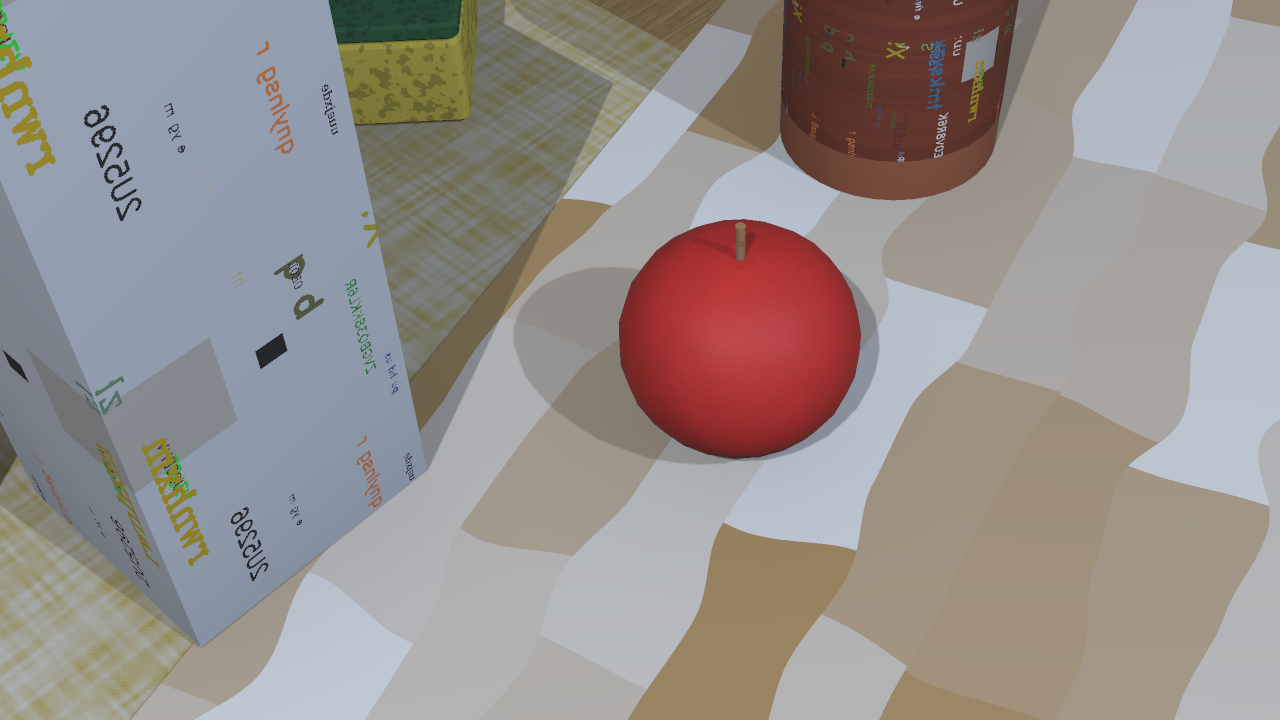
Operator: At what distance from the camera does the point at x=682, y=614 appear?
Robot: ~38.1 centimeters.
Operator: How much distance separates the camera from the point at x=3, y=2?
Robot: ~25.7 centimeters.
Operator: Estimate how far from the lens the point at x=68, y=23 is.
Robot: ~26.8 centimeters.
